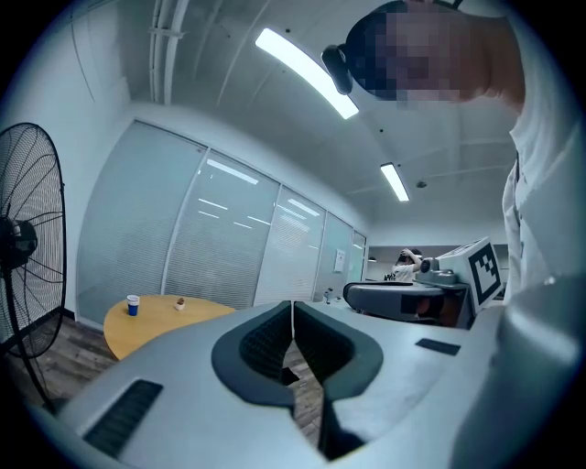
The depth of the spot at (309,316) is 0.09 m.
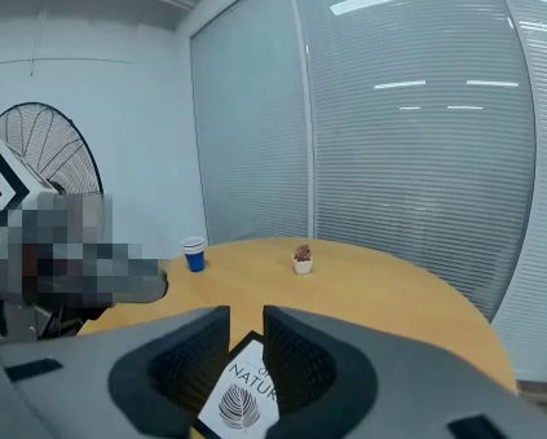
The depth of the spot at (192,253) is 0.58 m.
